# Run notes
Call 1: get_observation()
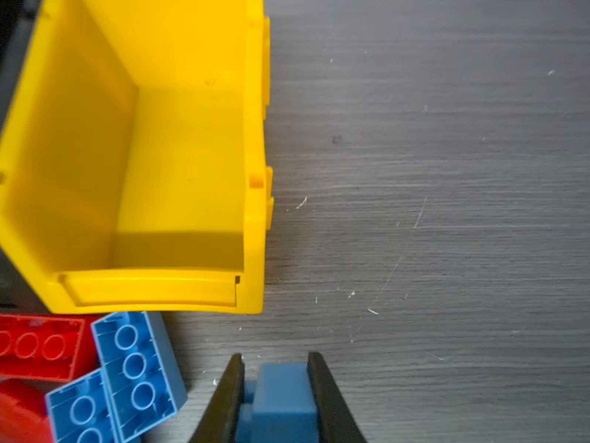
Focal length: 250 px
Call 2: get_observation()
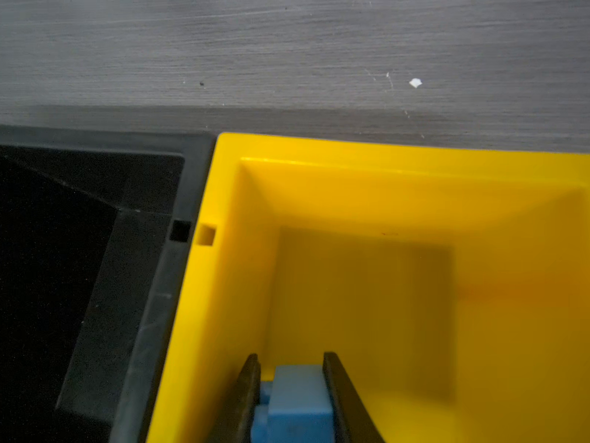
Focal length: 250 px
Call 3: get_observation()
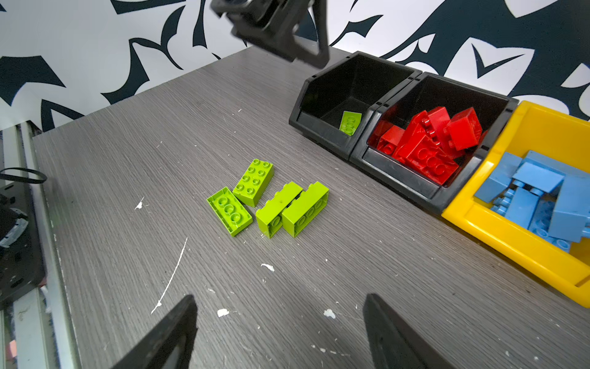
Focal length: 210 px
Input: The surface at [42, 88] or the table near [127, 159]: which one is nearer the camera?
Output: table near [127, 159]
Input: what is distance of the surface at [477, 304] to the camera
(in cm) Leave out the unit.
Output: 20.2
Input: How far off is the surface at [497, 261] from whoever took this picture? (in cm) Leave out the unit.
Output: 22.5
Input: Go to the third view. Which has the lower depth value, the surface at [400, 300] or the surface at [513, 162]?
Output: surface at [400, 300]
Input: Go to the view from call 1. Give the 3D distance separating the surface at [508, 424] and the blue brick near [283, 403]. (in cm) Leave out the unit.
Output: 18.8
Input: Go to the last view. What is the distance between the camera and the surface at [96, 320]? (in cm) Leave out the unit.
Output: 21.0
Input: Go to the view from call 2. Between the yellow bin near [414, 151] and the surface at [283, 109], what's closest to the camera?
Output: yellow bin near [414, 151]
